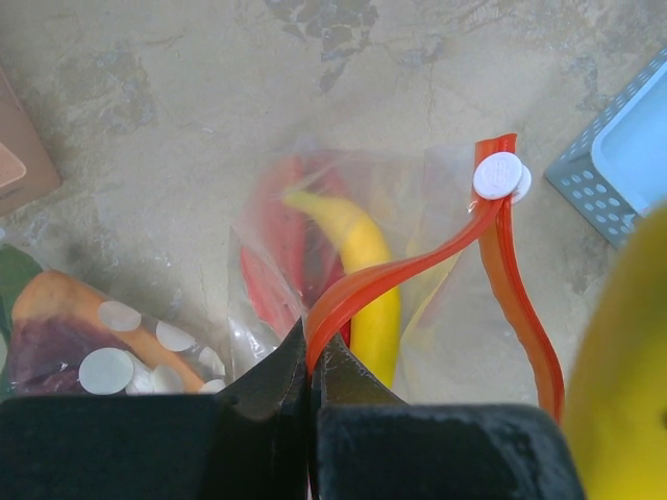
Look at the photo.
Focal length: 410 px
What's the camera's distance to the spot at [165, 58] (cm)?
35.8
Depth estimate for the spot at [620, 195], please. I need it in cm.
28.5
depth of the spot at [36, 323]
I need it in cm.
25.9
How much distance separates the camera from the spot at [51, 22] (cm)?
35.5
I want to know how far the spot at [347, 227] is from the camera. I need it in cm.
30.6
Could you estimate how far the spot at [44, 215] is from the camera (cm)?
34.7
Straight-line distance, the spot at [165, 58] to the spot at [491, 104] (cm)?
29.7
